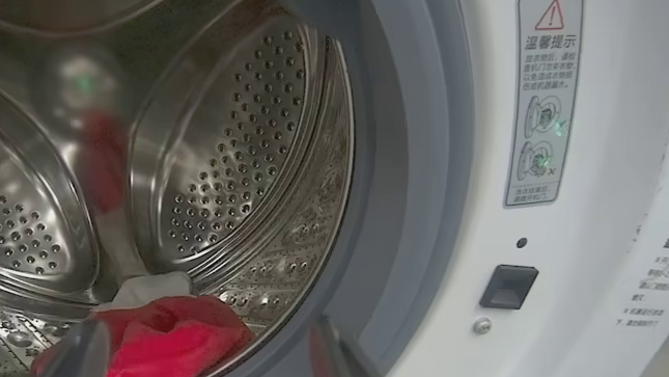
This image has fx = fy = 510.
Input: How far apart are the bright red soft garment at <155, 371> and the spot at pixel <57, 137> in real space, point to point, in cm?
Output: 31.8 cm
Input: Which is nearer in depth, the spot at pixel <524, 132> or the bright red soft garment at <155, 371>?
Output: the spot at pixel <524, 132>
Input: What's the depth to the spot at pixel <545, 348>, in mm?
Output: 273 mm
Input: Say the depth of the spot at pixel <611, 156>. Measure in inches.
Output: 9.6 in
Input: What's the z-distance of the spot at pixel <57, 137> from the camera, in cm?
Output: 48.7 cm
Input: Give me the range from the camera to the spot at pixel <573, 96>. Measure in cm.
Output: 23.3 cm
